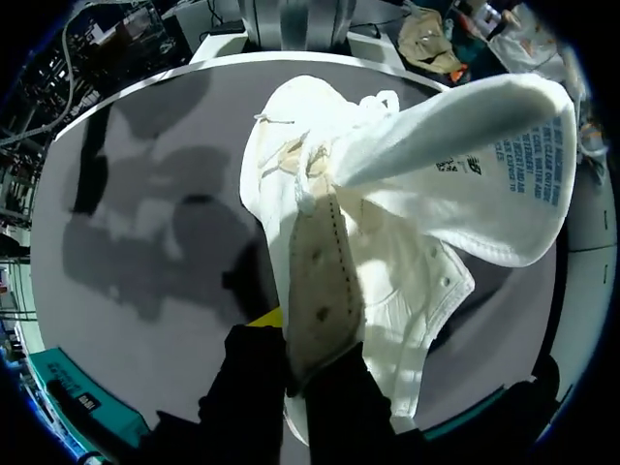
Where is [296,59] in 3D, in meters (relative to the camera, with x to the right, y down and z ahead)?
(-0.011, -0.273, 0.240)

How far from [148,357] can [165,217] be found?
0.638 feet

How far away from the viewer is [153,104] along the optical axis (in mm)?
223

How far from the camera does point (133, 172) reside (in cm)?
20.6

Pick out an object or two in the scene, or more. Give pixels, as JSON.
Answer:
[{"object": "shoe", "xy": [387, 263]}]

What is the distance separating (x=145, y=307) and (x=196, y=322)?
0.078 meters

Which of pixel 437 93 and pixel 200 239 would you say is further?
pixel 437 93

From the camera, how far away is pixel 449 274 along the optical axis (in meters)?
0.183

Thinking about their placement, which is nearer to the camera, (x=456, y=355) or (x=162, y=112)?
(x=456, y=355)

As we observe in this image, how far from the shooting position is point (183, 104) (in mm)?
222

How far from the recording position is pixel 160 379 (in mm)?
173

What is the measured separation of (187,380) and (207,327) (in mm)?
94

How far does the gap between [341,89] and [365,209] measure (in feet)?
0.600

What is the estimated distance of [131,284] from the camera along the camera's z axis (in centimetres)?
18.8

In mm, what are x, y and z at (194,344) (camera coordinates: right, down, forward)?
(-125, 129, 185)

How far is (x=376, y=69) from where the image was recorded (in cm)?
24.3

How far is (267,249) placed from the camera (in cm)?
20.1

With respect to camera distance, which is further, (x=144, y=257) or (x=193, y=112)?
(x=193, y=112)
